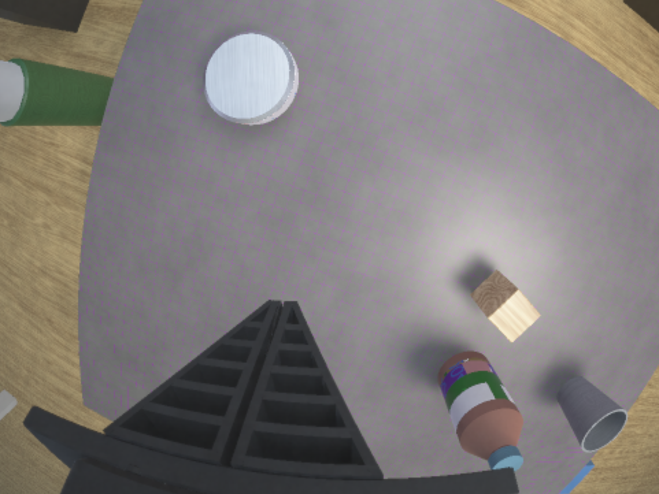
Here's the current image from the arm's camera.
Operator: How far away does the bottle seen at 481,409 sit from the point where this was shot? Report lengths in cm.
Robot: 29.1 cm
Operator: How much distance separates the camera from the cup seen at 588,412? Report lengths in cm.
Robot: 32.6 cm
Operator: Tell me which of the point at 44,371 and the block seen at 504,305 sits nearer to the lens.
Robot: The block seen at 504,305
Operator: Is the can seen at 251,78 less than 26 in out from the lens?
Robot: Yes
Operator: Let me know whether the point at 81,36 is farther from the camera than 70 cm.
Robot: Yes
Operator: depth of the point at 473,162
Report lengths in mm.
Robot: 323 mm
